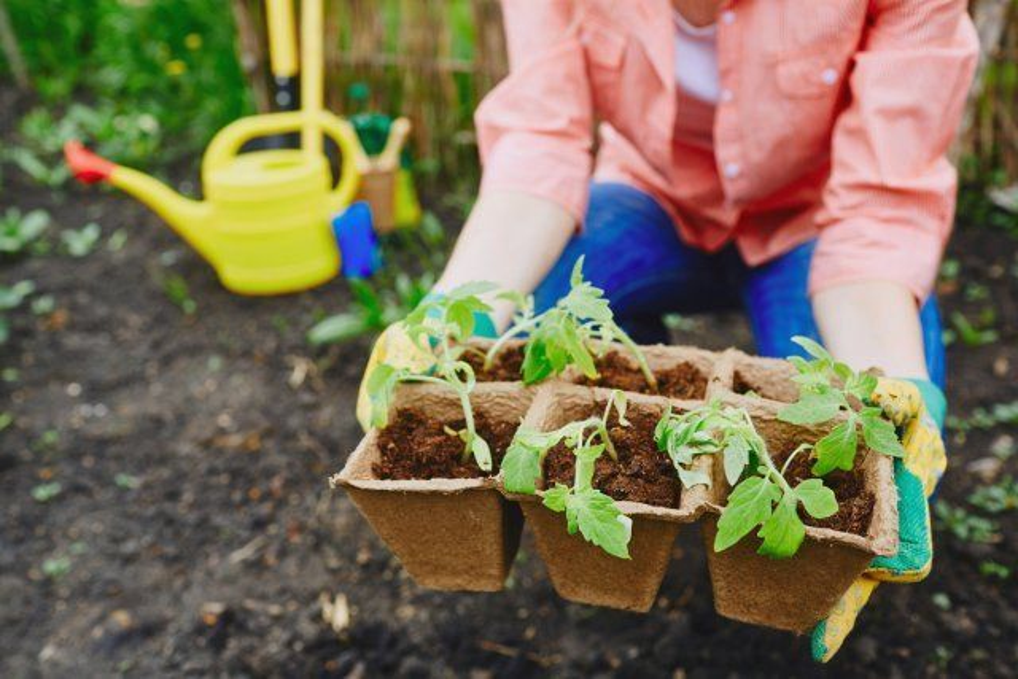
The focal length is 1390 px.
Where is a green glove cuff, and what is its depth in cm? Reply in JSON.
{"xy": [479, 320], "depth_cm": 99.3}
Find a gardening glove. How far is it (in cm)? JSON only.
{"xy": [912, 503], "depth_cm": 83.3}
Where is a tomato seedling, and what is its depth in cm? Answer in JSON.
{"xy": [447, 364], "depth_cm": 85.9}
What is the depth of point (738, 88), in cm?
112.0
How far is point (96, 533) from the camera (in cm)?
137.4
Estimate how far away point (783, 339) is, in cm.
114.1
